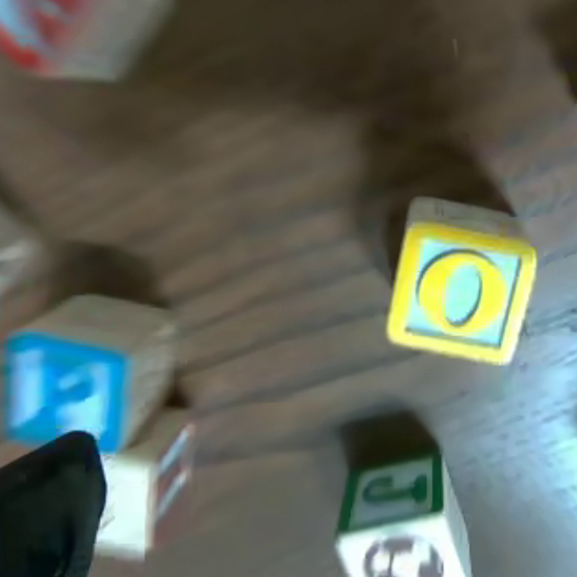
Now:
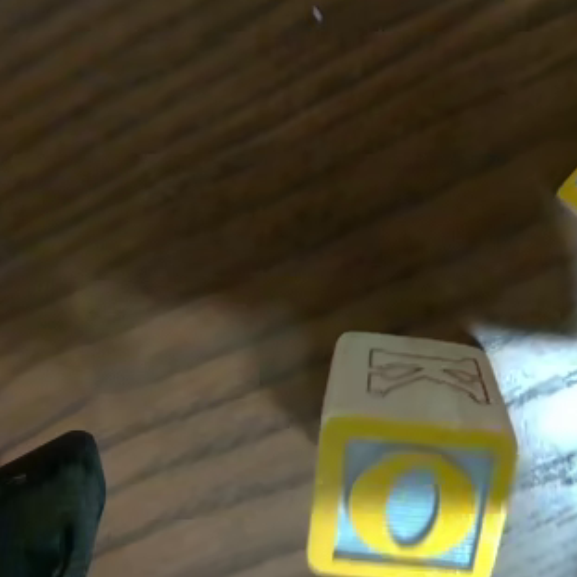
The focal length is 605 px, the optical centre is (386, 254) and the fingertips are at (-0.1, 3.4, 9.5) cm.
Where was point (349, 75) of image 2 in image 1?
[436, 8]
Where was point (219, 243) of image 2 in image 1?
[334, 124]
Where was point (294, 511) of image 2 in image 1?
[366, 334]
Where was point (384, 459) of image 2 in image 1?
[446, 256]
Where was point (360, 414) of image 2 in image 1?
[432, 223]
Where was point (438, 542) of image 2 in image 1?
[478, 324]
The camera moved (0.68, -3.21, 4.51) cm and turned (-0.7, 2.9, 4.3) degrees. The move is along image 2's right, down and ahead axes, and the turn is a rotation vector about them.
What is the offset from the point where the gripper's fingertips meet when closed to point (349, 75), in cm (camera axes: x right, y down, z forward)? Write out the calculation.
Same point in image 1: (436, 8)
Lens distortion: small
Corrected for the turn = (436, 8) rotated by (0.7, -2.9, -4.3) degrees = (387, -2)
Shift in y = -2 − 75 = -77 px
Pixels from centre = -2 − 254 = -256 px
Depth = (focal length × move down − pixels from centre × move ahead) ÷ shift = (605 × (-3.21) − (-256) × 4.51) ÷ (-77) = (-1942.05 − (-1154.56)) ÷ (-77) = -787.49 ÷ (-77) = 10.2 cm
Right of the camera = (x − centre x) × depth ÷ focal length = (349 − 386) × 10.2 ÷ 605 = -0.6 cm
Down from the camera = (y − centre y) × depth ÷ focal length = (75 − 254) × 10.2 ÷ 605 = -3.0 cm
From the fingertips = (right, down, depth) − fingertips = (-0.6, -3.0, 10.2) − (-0.1, 3.4, 9.5) = (-0.5, -6.4, 0.7) cm
If I closed now, would that point be between the fingertips? no
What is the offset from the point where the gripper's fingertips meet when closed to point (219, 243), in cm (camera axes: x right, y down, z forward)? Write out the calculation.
Same point in image 1: (334, 124)
Lens distortion: small
Corrected for the turn = (334, 124) rotated by (0.7, -2.9, -4.3) degrees = (293, 121)
Shift in y = 121 − 243 = -122 px
Pixels from centre = 121 − 254 = -133 px
Depth = (focal length × move down − pixels from centre × move ahead) ÷ shift = (605 × (-3.21) − (-133) × 4.51) ÷ (-122) = (-1942.05 − (-599.83)) ÷ (-122) = -1342.22 ÷ (-122) = 11.0 cm
Right of the camera = (x − centre x) × depth ÷ focal length = (219 − 386) × 11.0 ÷ 605 = -3.0 cm
Down from the camera = (y − centre y) × depth ÷ focal length = (243 − 254) × 11.0 ÷ 605 = -0.2 cm
From the fingertips = (right, down, depth) − fingertips = (-3.0, -0.2, 11.0) − (-0.1, 3.4, 9.5) = (-2.9, -3.6, 1.5) cm
If I closed now, would that point be between the fingertips? no
